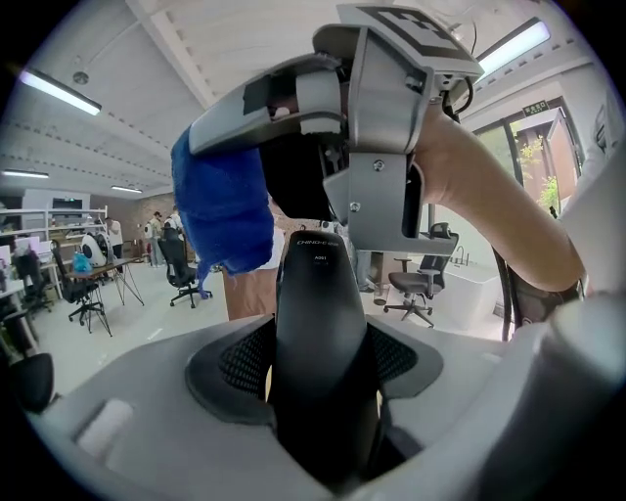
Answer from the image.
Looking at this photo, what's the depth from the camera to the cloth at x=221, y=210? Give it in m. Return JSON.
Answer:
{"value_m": 0.083}
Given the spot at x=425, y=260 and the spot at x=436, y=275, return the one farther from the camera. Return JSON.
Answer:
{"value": "spot at x=425, y=260"}
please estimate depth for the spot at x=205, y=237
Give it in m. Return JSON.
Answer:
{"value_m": 0.086}
